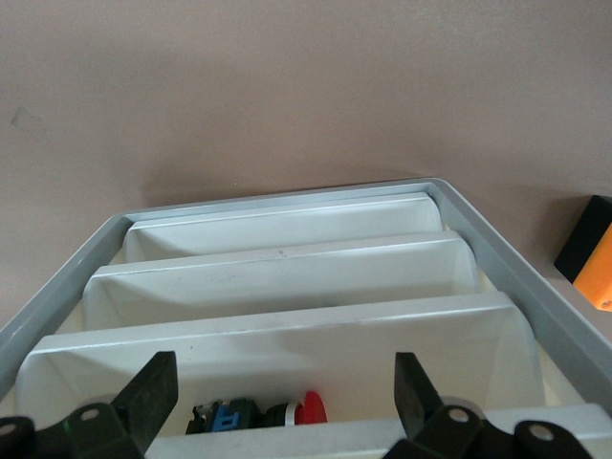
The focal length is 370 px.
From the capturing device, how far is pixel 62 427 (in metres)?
0.10

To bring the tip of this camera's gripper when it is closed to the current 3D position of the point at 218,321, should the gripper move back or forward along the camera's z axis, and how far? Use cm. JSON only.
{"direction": "forward", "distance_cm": 3.0}

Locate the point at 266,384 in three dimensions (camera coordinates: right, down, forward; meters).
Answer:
(-0.025, 0.087, 0.212)

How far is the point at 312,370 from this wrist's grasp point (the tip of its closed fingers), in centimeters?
4.4

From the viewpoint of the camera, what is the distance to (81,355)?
0.19m

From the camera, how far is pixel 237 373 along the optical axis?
206 millimetres

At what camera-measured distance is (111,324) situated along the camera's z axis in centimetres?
25.6

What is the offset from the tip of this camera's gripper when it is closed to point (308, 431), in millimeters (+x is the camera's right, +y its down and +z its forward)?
(10, 13, -25)

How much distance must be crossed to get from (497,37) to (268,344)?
0.26 m

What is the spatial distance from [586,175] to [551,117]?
0.07 m

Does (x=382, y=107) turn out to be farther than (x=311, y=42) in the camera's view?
Yes

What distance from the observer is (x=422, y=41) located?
266mm

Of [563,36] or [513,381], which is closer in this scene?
[513,381]

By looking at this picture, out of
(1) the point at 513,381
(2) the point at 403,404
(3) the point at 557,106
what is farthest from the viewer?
(3) the point at 557,106

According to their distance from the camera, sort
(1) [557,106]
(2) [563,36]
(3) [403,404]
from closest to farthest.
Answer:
(3) [403,404] → (2) [563,36] → (1) [557,106]

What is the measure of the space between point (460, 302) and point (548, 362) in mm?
45

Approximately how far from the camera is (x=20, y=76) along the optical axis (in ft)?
0.92

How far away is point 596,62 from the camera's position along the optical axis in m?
0.27

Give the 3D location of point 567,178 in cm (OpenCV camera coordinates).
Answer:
(22.1, -4.7, 31.4)

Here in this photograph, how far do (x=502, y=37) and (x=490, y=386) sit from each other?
237 millimetres

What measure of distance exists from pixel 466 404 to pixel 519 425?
0.052 feet

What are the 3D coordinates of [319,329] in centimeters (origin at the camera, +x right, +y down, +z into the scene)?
(0.5, 4.9, 18.8)

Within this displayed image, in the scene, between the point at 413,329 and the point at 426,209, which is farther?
the point at 426,209

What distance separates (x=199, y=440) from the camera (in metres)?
0.14

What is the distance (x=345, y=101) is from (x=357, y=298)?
0.15 meters

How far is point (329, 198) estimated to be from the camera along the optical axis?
1.017 feet

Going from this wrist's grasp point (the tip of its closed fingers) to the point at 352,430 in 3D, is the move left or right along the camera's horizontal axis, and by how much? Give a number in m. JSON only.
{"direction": "right", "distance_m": 0.027}
